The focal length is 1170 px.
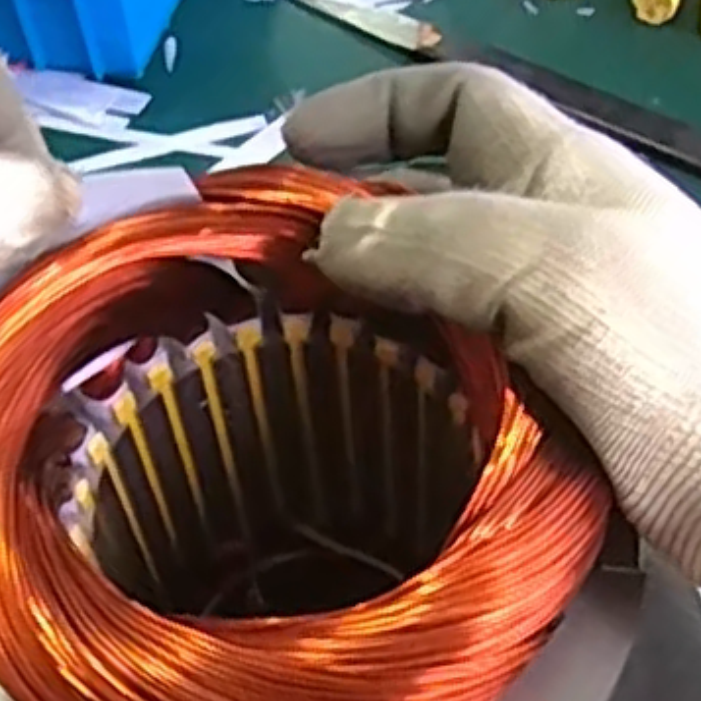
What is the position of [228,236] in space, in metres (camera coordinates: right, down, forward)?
(-0.027, -0.025, 0.255)

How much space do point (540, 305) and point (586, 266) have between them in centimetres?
1.0

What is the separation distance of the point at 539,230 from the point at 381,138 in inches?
2.74

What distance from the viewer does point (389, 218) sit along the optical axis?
0.230 meters

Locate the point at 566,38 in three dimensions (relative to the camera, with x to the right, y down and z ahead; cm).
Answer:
(10.2, -14.8, 54.6)

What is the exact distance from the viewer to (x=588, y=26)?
1.799ft

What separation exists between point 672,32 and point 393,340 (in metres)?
0.334

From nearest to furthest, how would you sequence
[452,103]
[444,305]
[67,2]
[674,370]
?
[674,370] → [444,305] → [452,103] → [67,2]

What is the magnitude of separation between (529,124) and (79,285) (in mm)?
100

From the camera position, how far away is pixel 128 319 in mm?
259

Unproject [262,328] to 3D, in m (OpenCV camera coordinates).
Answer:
(-0.021, -0.005, 0.281)

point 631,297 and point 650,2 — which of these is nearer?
point 631,297

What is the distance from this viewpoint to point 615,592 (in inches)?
9.43

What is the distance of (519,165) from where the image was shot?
237 mm

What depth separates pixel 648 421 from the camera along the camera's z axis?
19.9 cm

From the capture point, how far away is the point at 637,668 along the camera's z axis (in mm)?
353

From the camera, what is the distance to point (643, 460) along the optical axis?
0.203m

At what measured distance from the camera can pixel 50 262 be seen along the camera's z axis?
246mm

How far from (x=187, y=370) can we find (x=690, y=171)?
27.5 cm

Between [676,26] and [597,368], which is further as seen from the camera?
[676,26]

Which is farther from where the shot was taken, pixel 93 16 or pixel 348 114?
pixel 93 16

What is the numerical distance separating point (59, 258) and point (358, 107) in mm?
75

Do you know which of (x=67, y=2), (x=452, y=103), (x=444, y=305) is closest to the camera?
(x=444, y=305)
